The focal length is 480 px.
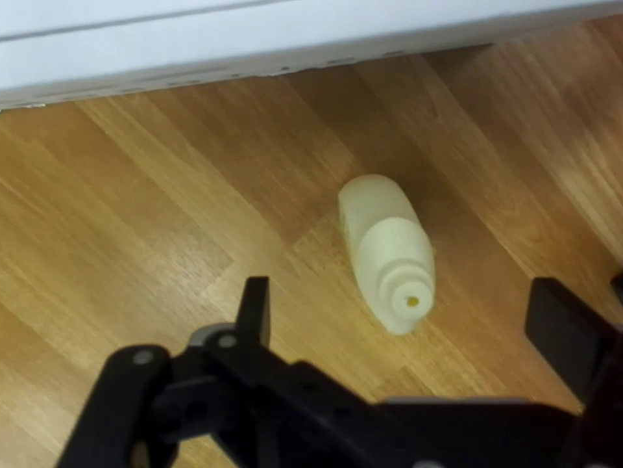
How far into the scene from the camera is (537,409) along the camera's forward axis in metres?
0.09

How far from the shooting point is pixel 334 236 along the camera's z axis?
23.7 cm

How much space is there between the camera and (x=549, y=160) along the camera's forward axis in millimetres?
229

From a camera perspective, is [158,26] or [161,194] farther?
[161,194]

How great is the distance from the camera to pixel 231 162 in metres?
0.23

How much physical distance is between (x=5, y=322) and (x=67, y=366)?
39 mm

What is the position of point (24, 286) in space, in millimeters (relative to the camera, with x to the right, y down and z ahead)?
(-145, 27, 242)

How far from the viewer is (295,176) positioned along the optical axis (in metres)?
0.23

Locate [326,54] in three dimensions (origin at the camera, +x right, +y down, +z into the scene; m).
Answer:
(0.004, -0.053, 0.140)

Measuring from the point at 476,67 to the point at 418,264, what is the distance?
0.376 ft

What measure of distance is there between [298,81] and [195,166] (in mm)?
63

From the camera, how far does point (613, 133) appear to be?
22.6cm

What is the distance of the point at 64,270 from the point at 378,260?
0.552ft

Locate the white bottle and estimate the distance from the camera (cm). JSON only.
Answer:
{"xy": [387, 247], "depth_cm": 15.8}

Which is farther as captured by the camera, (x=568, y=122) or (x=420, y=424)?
(x=568, y=122)

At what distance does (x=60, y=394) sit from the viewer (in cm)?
25.9

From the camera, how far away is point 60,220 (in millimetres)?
233
